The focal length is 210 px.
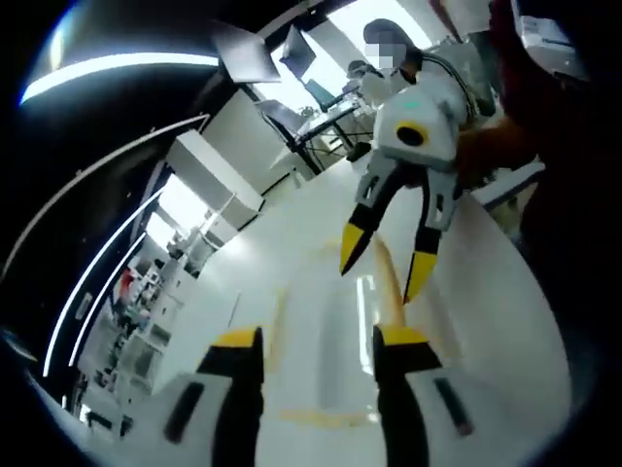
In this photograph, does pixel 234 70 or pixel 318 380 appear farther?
pixel 234 70

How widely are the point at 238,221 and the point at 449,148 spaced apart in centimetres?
464.5

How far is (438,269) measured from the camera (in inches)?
8.54

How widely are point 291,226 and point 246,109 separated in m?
4.76

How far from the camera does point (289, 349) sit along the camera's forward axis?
0.28m

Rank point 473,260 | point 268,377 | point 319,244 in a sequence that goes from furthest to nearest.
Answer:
point 319,244, point 268,377, point 473,260

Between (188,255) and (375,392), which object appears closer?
(375,392)

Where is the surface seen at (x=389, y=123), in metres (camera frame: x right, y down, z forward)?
(0.065, -0.094, 0.151)

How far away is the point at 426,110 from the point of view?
0.13 m

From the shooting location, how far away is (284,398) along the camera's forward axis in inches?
8.52

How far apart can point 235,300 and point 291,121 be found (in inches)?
30.42

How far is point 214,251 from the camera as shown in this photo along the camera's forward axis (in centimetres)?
269.0

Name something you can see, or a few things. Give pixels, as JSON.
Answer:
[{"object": "white table", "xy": [486, 321]}]

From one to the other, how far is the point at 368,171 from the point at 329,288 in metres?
0.20

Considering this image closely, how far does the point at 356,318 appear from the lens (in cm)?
25.2

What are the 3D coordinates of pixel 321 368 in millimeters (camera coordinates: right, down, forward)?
(9, 179, 226)

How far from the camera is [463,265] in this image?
19.4 centimetres

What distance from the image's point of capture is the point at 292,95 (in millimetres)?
3712
